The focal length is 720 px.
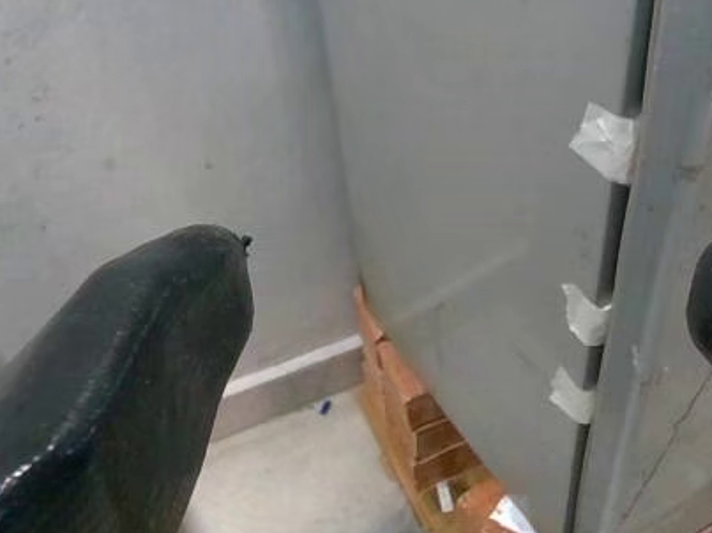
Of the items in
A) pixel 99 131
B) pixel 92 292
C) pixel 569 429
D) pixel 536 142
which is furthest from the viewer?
pixel 99 131

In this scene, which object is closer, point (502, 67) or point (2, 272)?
point (502, 67)

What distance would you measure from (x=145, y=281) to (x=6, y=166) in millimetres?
716

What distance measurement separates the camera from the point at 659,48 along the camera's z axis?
0.276 m

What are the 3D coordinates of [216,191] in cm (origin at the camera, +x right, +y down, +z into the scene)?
(-15.3, -8.3, 80.7)

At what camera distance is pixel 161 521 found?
0.078 m

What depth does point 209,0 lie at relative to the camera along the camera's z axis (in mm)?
683

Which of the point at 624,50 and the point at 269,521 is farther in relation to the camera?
the point at 269,521

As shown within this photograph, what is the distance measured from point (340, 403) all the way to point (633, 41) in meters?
0.790

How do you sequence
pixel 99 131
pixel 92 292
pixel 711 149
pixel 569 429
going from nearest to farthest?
pixel 92 292, pixel 711 149, pixel 569 429, pixel 99 131

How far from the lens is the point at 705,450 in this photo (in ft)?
1.635

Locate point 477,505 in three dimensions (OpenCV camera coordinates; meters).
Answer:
(0.118, 0.231, 0.693)

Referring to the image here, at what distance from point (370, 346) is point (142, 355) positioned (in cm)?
84.2

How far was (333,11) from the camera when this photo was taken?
24.91 inches

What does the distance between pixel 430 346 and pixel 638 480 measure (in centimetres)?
27.9

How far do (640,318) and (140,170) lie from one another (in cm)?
55.7

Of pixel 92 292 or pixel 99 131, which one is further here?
pixel 99 131

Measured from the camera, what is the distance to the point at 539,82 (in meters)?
0.362

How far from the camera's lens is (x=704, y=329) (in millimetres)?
93

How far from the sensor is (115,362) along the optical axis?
6.7 centimetres

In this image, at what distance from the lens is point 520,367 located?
1.737ft

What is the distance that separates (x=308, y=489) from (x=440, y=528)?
0.191m

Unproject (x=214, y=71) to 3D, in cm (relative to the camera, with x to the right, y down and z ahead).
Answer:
(-14.1, -19.5, 72.6)
